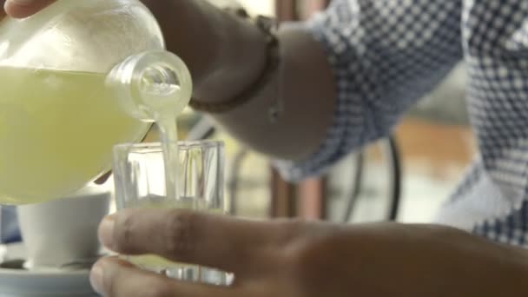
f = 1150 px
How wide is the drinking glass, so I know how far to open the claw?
Approximately 46mm.

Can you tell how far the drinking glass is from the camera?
Approximately 487mm.

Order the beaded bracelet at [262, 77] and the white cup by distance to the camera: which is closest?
The white cup.

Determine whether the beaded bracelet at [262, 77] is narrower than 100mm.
Yes.

